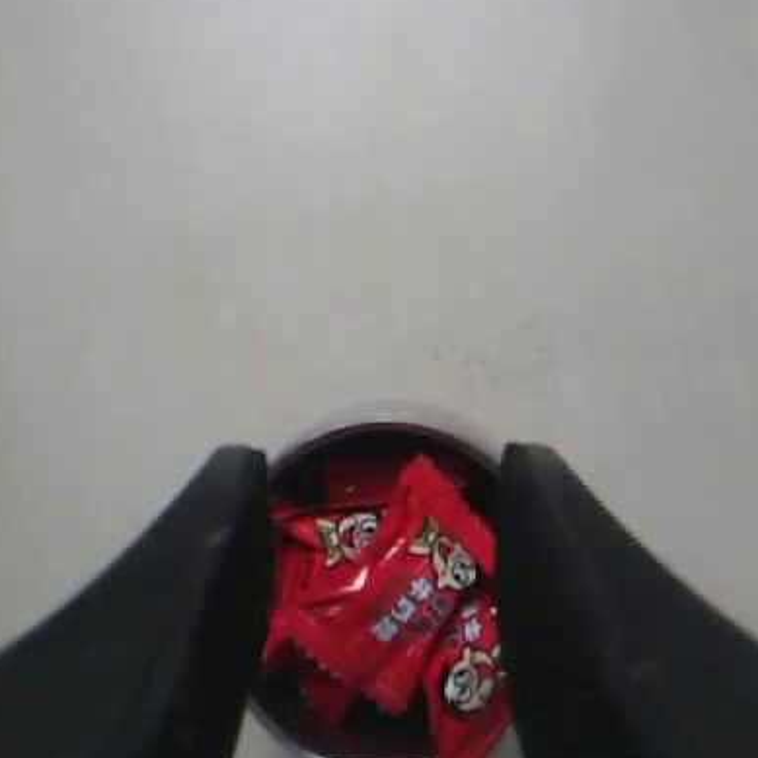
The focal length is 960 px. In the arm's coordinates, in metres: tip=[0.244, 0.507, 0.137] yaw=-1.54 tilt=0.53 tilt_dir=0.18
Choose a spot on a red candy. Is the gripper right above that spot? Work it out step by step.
Red candy: pixel (462, 679)
Spot straight below the gripper: (409, 477)
Offset right in the picture ≈ 0.011 m
Offset up in the picture ≈ -0.035 m
Picture right, in the arm's axes = (cos(yaw), sin(yaw)) = (cos(-1.54), sin(-1.54)) = (0.031, -1.000)
Picture up, in the arm's axes = (-sin(yaw), cos(yaw)) = (1.000, 0.031)
Move = offset right · picture right + offset up · picture up = 0.011 · (0.031, -1.000) + (-0.035) · (1.000, 0.031) = (-0.035, -0.012) m
New position = tip + move = (0.244, 0.507) + (-0.035, -0.012) = (0.209, 0.495) m
Length of the move = √((-0.035)² + (-0.012)²) = 0.037 m
Lined up (within 0.02 m)? 0.037 ≥ 0.02, so no
